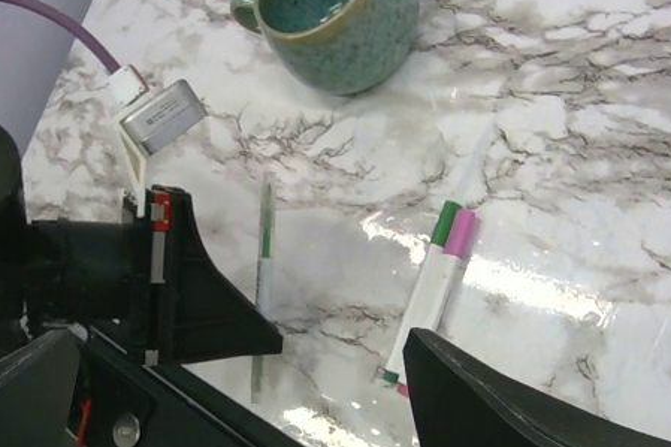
Q1. To get my fingers lined up with the green cap @ (x=449, y=210), which way and how far do I move sideways? Round it. Answer in a sentence.
A1. The lateral offset of the green cap @ (x=449, y=210) from the gripper fingertips is 13 centimetres right.

Q2. How far are the tips of the gripper jaws from the cup @ (x=363, y=35)? Round it. Answer in a sentence.
A2. Measured from the fingertips, the cup @ (x=363, y=35) is 30 centimetres away.

Q3. What forward distance along the gripper's axis separates the fingertips from the green cap @ (x=449, y=210)? Round it. Answer in a sentence.
A3. Ignoring sideways offset, the green cap @ (x=449, y=210) is ahead of the fingertips along the approach axis by 19 centimetres.

